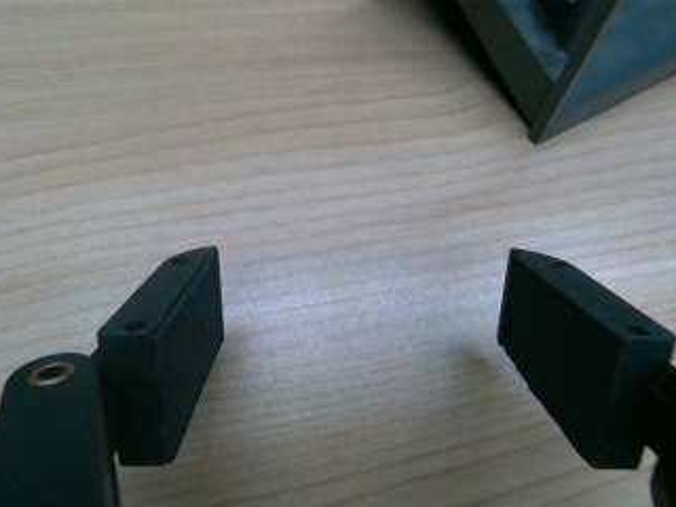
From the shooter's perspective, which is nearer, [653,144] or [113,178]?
[113,178]

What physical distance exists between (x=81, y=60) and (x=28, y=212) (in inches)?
2.53

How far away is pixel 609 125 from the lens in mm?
156

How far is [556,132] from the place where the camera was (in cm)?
15.0

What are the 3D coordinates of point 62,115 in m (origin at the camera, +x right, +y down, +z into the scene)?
(-0.089, -0.044, 0.143)

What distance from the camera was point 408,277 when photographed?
123 mm

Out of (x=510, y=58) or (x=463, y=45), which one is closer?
(x=510, y=58)

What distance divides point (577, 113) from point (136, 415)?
0.487 ft

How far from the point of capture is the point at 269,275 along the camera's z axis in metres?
0.12

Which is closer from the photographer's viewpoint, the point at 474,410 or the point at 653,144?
the point at 474,410

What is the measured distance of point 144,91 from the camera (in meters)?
0.15

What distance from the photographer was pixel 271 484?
9.6 cm

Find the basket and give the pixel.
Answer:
(592, 64)

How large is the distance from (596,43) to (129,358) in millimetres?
129

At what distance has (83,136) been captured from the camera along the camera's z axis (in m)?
0.14

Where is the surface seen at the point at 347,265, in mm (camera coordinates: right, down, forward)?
(2, 3, 123)

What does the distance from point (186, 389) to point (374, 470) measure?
0.05 meters

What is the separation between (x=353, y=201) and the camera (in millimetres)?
134
